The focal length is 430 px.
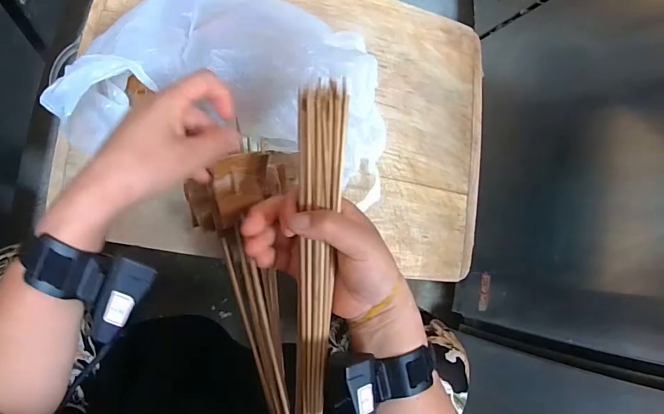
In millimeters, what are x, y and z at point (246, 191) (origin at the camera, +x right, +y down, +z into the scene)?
(-68, -12, 338)

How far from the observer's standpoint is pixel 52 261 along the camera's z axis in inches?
8.79

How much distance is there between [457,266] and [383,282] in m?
0.242

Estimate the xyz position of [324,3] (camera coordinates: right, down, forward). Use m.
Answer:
(-0.004, -0.239, 0.469)

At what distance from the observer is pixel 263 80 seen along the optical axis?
1.150ft

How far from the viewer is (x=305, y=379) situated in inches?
13.15

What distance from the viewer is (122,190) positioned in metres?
0.247

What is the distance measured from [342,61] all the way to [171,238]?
9.19 inches

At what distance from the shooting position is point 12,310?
20.5 cm

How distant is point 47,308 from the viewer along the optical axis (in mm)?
225

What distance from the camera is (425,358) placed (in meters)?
0.329

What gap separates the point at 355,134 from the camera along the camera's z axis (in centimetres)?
40.0

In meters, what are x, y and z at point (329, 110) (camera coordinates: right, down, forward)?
(-0.001, -0.068, 0.297)

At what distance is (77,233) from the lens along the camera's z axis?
0.233 metres
